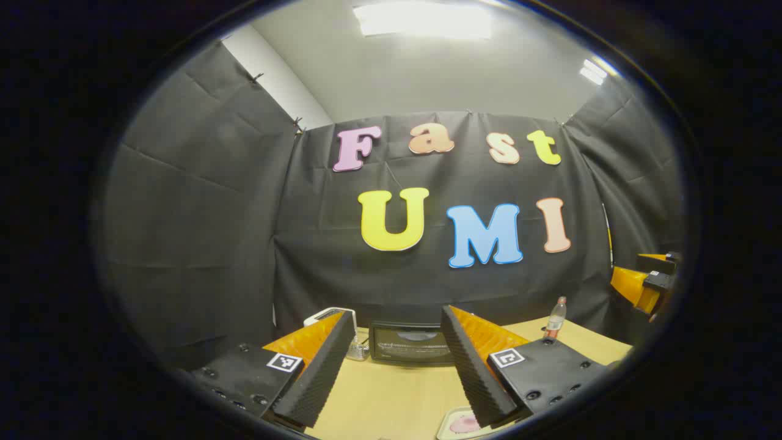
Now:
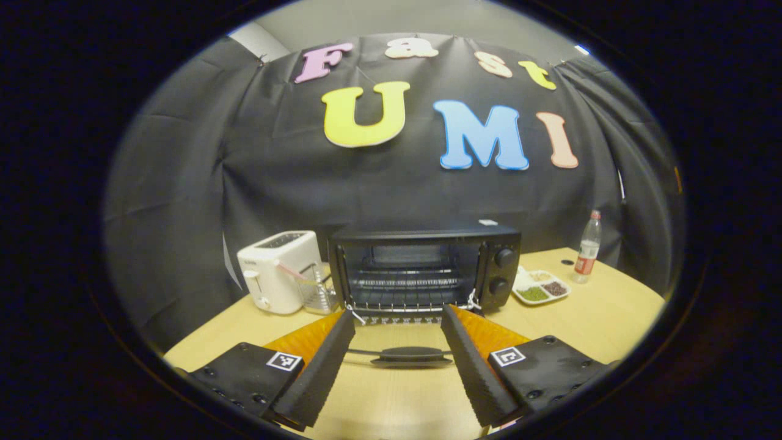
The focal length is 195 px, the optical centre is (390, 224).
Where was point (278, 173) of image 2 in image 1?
[324, 259]
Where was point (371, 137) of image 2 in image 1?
[397, 244]
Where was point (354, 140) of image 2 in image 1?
[384, 245]
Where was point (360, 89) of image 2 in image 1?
[389, 193]
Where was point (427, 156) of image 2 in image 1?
[439, 257]
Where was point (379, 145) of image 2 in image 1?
[403, 250]
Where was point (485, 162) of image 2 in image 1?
[484, 261]
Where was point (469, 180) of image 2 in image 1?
[471, 275]
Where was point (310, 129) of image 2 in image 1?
[349, 227]
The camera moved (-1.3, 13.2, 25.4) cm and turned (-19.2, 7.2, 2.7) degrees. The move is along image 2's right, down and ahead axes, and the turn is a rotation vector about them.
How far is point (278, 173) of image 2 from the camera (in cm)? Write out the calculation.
In image 1: (324, 259)
Lens distortion: too large to triangulate
Depth by eye ≈ 63.3 cm
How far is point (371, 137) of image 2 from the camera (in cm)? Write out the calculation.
In image 1: (397, 244)
Lens distortion: too large to triangulate
Depth by eye ≈ 60.1 cm
